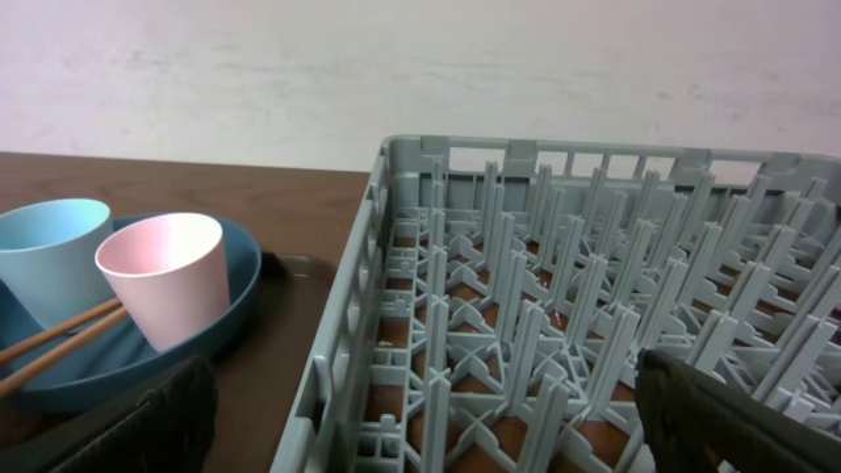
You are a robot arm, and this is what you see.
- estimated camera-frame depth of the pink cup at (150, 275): 0.252 m
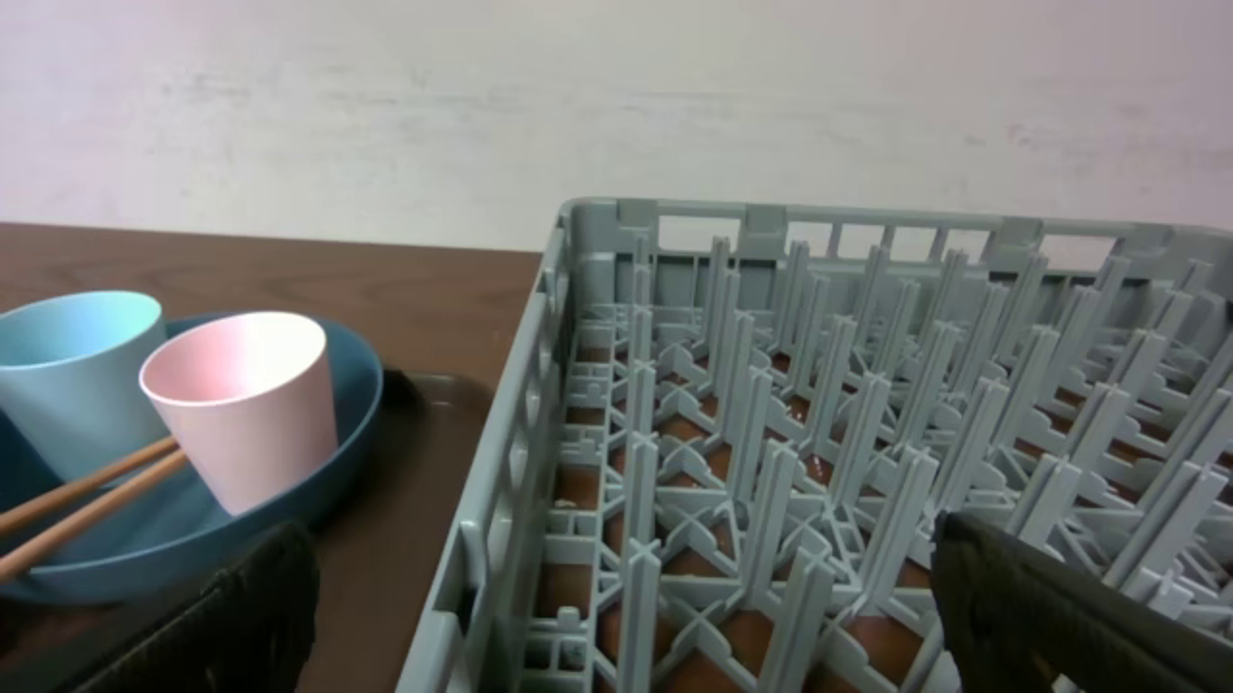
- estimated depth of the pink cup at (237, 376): 0.310 m
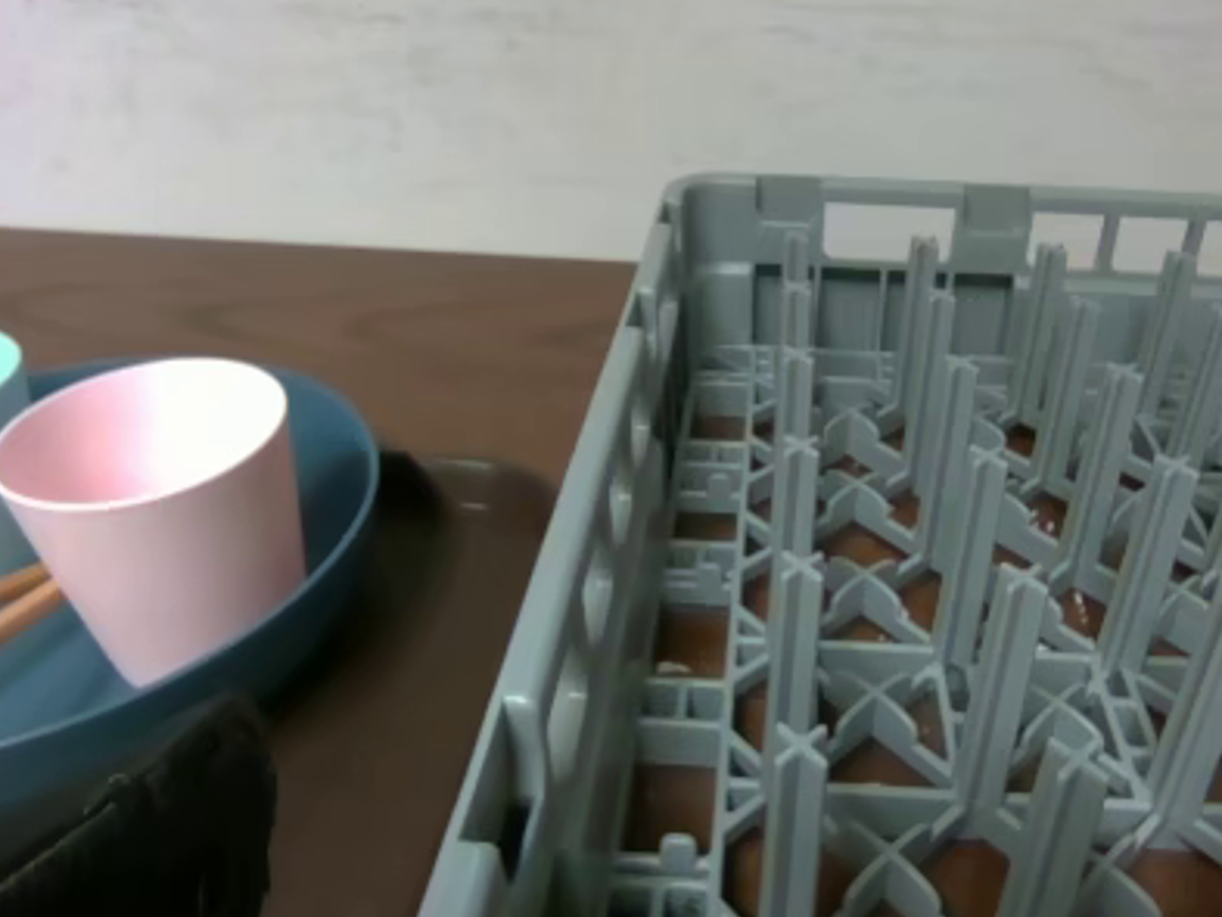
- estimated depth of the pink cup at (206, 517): 0.265 m
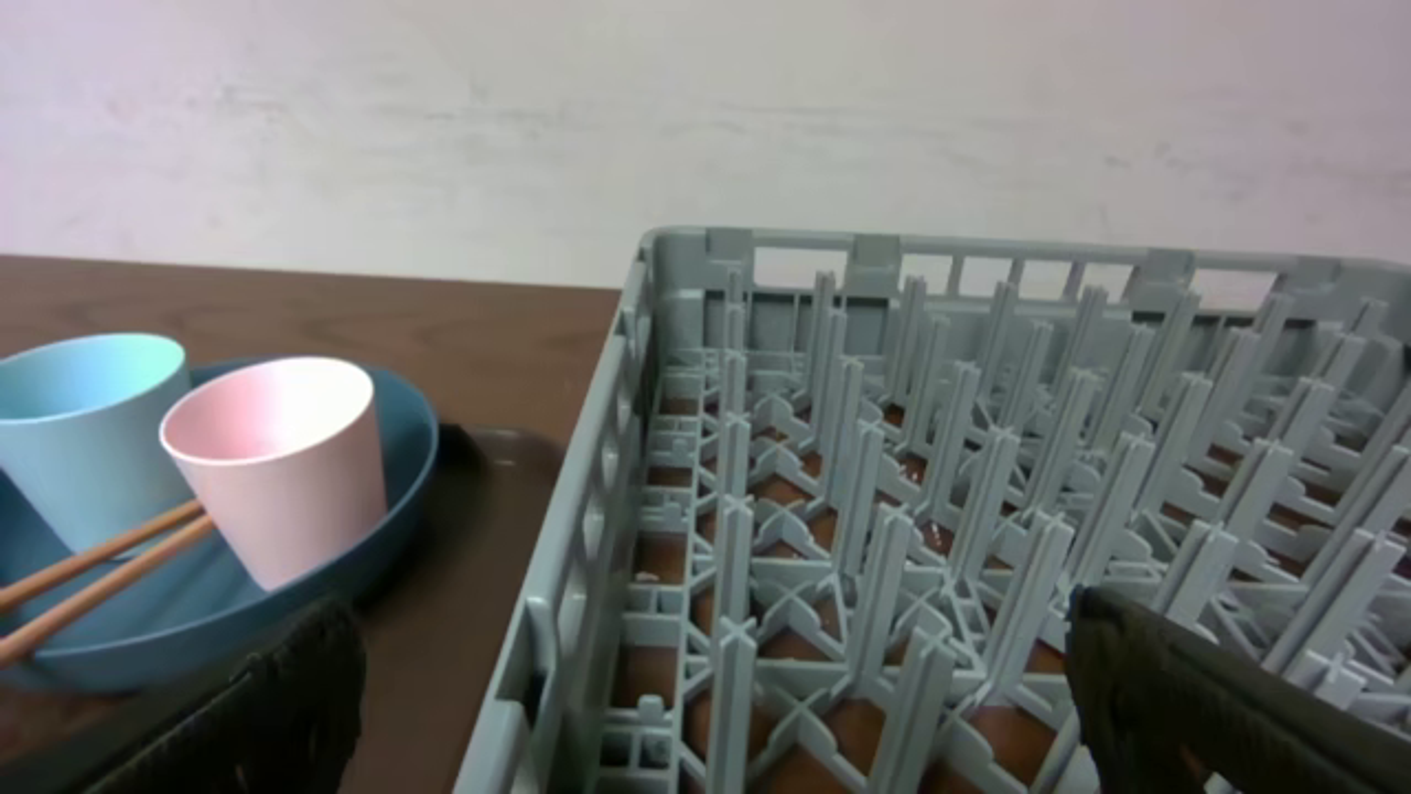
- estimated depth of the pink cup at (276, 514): 0.269 m
